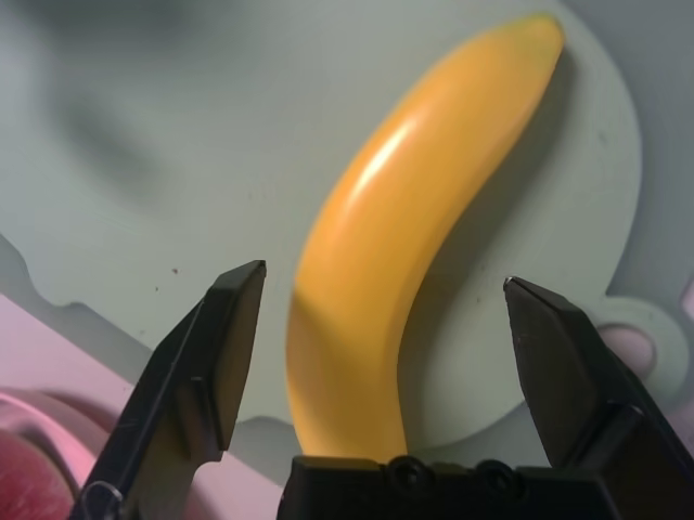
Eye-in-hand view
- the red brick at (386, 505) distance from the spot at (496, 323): Not in the image
